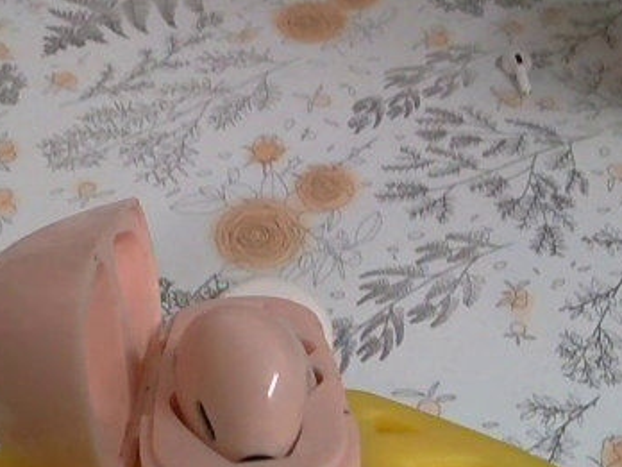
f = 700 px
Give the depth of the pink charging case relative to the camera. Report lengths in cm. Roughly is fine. 6 centimetres or so.
